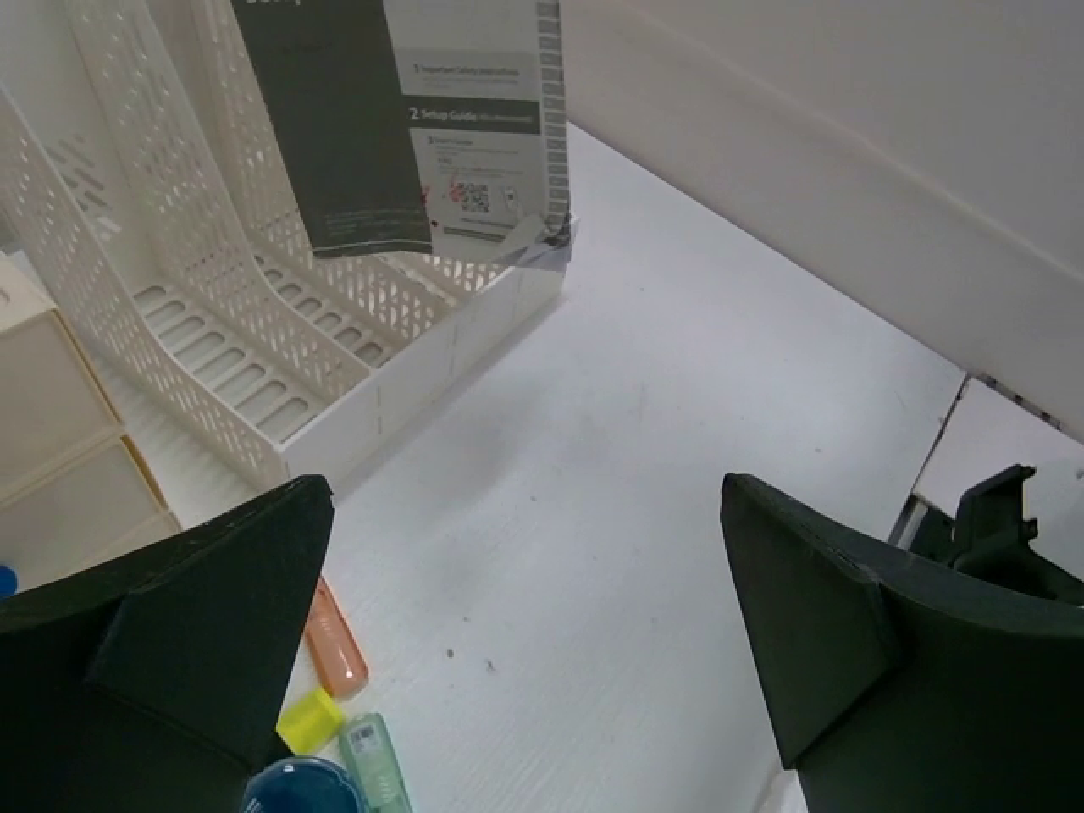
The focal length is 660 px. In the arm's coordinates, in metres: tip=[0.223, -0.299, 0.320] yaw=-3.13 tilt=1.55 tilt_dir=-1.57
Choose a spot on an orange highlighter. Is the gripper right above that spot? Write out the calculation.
Orange highlighter: at (336, 656)
Spot straight below the gripper: (441, 759)
Gap right in the picture ≈ -0.068 m
Gap up in the picture ≈ 0.052 m
Picture right, in the arm's axes = (cos(yaw), sin(yaw)) = (cos(-3.13), sin(-3.13)) = (-1.000, -0.012)
Picture up, in the arm's axes = (-sin(yaw), cos(yaw)) = (0.012, -1.000)
Move = gap right × picture right + gap up × picture up = -0.068 × (-1.000, -0.012) + 0.052 × (0.012, -1.000) = (0.069, -0.051) m
Target = tip + move = (0.223, -0.299) + (0.069, -0.051) = (0.292, -0.350) m
Length of the move = √(0.069² + (-0.051)²) = 0.086 m
Lined up (within 0.02 m)? 0.086 ≥ 0.02, so no
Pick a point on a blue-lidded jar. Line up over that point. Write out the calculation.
Blue-lidded jar: at (298, 783)
Spot straight below the gripper: (441, 759)
Gap right in the picture ≈ -0.068 m
Gap up in the picture ≈ -0.025 m
Picture right, in the arm's axes = (cos(yaw), sin(yaw)) = (cos(-3.13), sin(-3.13)) = (-1.000, -0.012)
Picture up, in the arm's axes = (-sin(yaw), cos(yaw)) = (0.012, -1.000)
Move = gap right × picture right + gap up × picture up = -0.068 × (-1.000, -0.012) + (-0.025) × (0.012, -1.000) = (0.068, 0.026) m
Target = tip + move = (0.223, -0.299) + (0.068, 0.026) = (0.291, -0.273) m
Length of the move = √(0.068² + 0.026²) = 0.073 m
Lined up before moving (within 0.02 m)? 0.073 ≥ 0.02, so no
